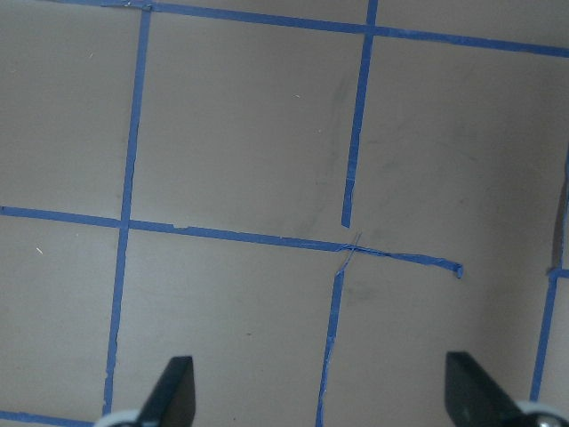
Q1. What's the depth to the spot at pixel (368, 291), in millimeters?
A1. 466 mm

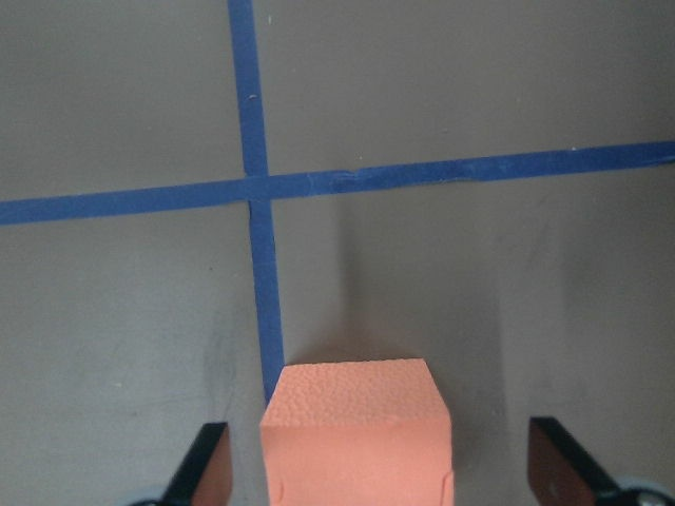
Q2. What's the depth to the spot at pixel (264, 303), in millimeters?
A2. 208 mm

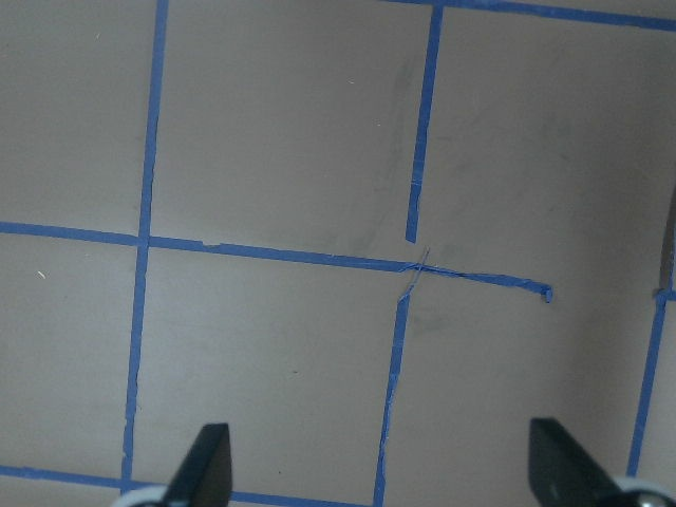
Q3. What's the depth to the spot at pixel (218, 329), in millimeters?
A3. 463 mm

